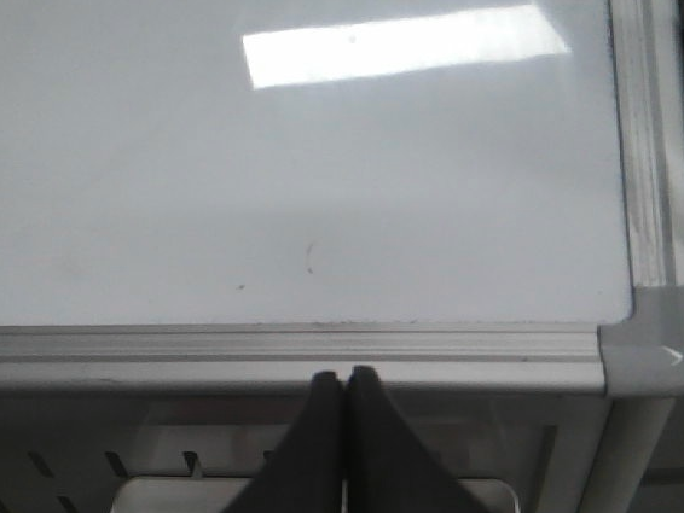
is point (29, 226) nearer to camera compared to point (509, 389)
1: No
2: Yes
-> 1
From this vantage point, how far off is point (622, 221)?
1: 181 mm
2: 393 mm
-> 1
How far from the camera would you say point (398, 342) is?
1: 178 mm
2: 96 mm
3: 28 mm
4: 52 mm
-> 1
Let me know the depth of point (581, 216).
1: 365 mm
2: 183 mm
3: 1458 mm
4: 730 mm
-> 2
